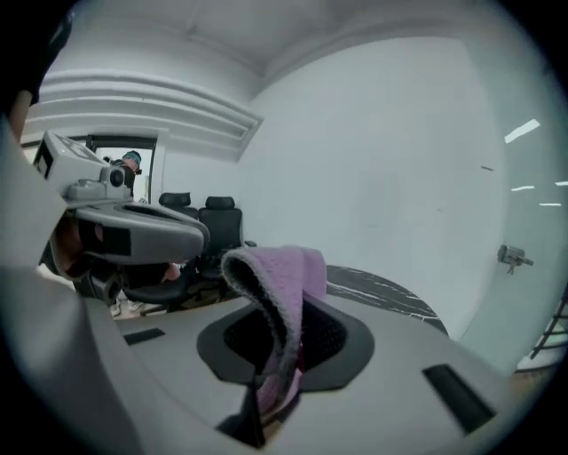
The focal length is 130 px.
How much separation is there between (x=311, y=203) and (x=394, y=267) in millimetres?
677

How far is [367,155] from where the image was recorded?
2.237 feet

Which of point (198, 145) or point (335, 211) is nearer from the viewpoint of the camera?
point (335, 211)

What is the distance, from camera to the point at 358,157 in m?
0.723

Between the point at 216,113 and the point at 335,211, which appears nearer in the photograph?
the point at 335,211

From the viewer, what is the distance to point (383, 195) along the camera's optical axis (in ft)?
2.137

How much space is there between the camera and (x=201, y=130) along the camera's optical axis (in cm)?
115.0

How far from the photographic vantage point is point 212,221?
135.1cm

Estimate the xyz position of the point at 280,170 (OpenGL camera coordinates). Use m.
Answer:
(-0.063, 0.495, -1.138)

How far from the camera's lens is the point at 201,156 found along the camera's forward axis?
1295mm

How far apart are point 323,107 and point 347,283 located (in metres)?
1.207

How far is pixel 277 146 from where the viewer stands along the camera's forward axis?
44.79 inches

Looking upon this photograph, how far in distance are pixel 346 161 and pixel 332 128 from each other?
0.918 feet

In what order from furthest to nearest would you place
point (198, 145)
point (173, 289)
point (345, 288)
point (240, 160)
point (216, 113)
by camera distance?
point (240, 160)
point (198, 145)
point (216, 113)
point (173, 289)
point (345, 288)

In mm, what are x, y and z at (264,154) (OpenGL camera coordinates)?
(-235, 731, -1261)

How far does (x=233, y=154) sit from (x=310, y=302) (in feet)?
6.266

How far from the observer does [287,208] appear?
1117 mm
